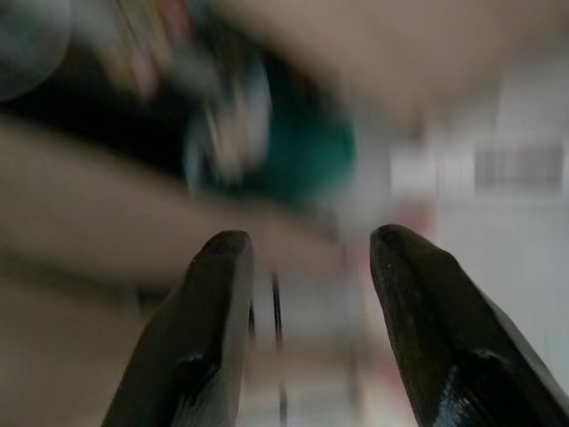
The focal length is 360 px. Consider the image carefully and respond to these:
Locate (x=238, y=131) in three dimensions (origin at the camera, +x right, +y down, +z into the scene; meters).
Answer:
(-0.116, -0.192, 0.835)

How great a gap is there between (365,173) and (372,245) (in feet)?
2.618

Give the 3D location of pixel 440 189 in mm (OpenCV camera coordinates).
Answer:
(306, -48, 723)

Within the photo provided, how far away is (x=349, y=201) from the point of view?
0.899m

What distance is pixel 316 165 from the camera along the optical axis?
888 mm

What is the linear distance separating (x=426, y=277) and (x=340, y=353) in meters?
0.843

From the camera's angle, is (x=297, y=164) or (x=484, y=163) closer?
(x=484, y=163)

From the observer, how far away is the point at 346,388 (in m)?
0.817

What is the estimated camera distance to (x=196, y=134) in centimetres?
83.9

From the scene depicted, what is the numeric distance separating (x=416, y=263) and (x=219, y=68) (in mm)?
861

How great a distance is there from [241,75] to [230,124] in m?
0.120

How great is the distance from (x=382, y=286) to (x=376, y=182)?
778mm

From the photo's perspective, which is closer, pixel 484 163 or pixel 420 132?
pixel 484 163

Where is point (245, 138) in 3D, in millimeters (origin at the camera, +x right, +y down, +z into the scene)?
(-99, -175, 834)

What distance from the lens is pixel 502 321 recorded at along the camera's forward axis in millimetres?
62

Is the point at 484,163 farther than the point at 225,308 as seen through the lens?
Yes

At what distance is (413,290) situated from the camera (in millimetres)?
72

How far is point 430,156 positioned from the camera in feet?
2.410

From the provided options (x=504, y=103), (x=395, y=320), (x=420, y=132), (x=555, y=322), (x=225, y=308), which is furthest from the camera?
(x=420, y=132)

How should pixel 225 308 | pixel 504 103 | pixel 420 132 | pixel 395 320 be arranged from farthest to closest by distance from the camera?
1. pixel 420 132
2. pixel 504 103
3. pixel 395 320
4. pixel 225 308

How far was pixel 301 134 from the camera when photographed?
86.6 centimetres

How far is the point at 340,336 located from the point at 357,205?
0.315 m

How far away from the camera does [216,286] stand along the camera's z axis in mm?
69
